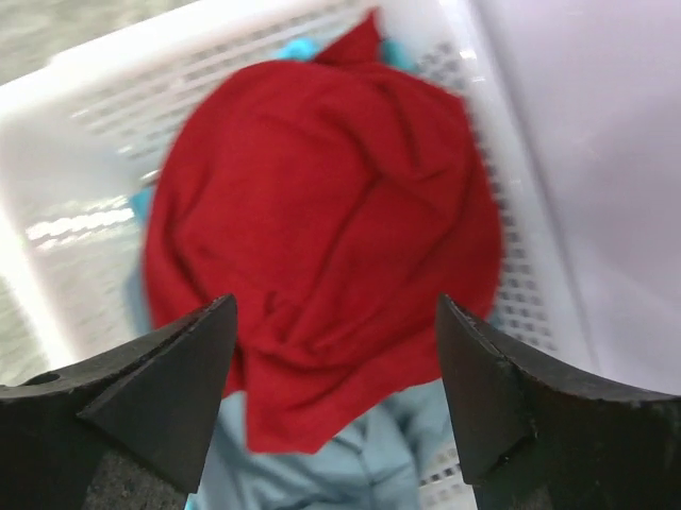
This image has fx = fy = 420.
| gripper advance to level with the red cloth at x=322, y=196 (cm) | 8.2 |
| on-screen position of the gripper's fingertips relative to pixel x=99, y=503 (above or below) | above |
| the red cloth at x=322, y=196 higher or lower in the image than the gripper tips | higher |
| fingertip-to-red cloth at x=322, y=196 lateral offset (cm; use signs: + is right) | -0.9 |
